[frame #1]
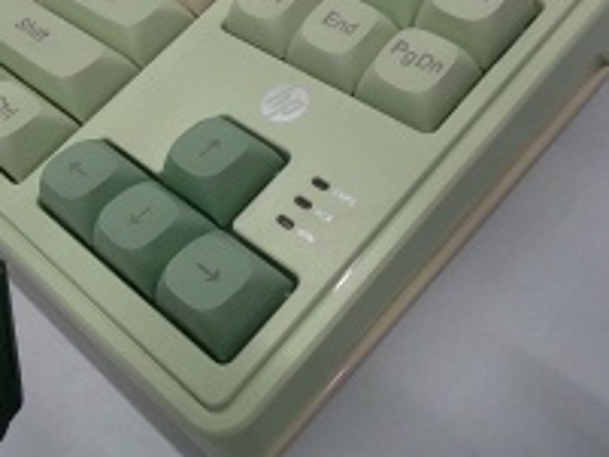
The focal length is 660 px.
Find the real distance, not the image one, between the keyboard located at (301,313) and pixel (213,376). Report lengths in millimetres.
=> Best guess: 18 millimetres.
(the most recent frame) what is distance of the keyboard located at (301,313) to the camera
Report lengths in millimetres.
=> Estimated at 111 millimetres.
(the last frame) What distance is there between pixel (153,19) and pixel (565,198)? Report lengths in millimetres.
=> Close to 99 millimetres.
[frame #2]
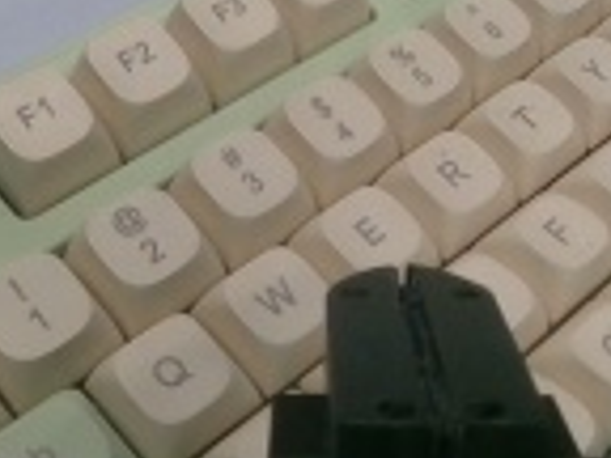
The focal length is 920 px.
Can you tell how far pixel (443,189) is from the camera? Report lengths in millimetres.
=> It's 148 millimetres away.
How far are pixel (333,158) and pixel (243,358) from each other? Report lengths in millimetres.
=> It comes to 36 millimetres.
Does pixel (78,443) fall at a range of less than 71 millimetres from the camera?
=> No
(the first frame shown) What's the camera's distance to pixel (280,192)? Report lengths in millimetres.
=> Pixel (280,192) sits about 123 millimetres away.
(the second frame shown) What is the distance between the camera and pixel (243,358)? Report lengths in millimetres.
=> The depth is 129 millimetres.
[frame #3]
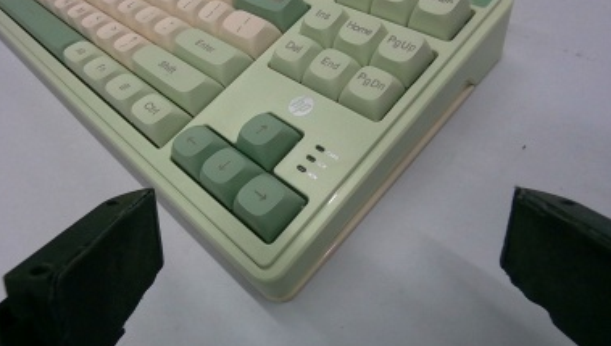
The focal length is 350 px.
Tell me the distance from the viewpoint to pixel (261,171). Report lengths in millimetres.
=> About 120 millimetres from the camera.
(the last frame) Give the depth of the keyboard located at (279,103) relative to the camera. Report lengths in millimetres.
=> 138 millimetres or so.
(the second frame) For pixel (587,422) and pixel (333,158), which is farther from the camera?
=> Pixel (333,158) is farther.
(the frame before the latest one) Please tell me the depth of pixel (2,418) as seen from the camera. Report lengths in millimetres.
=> 122 millimetres from the camera.
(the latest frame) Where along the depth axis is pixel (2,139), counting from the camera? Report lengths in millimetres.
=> Maybe 191 millimetres.
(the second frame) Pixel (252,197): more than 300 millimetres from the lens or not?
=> No
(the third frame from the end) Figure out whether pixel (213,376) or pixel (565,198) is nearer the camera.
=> Pixel (213,376) sits closer.
